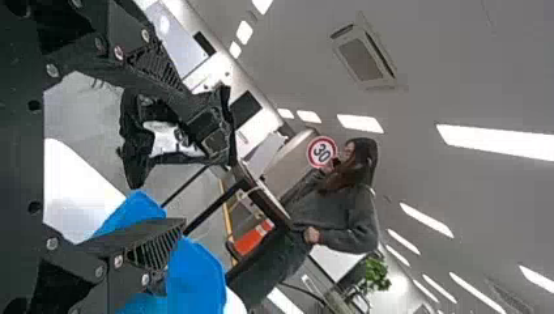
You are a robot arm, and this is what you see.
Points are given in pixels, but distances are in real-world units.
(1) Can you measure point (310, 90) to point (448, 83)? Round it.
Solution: 2.7 m
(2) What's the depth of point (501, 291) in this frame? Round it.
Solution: 4.6 m
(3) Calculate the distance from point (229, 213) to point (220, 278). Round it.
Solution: 4.4 m
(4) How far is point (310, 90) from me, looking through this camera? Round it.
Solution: 5.0 m
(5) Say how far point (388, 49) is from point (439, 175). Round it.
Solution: 1.9 m
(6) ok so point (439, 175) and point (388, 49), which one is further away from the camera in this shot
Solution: point (439, 175)
